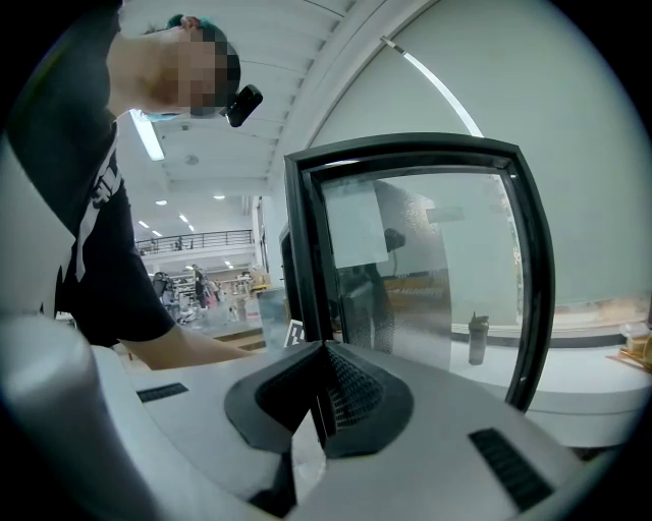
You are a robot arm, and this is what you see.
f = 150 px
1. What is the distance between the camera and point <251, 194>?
Somewhere near 278.1 cm.
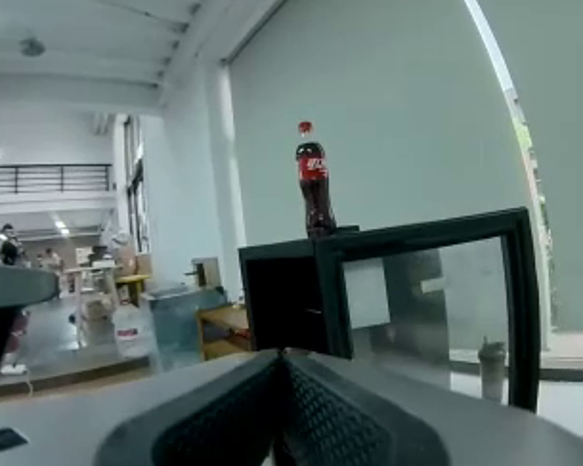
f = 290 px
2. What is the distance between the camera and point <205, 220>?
Somewhere near 222.9 cm.
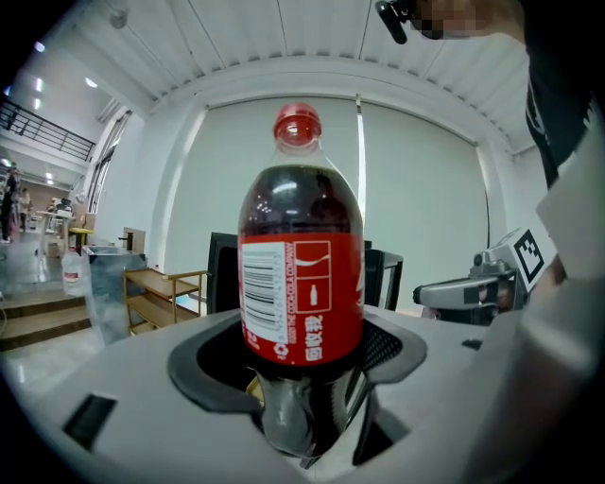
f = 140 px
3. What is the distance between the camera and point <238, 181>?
Somewhere near 112.9 cm.
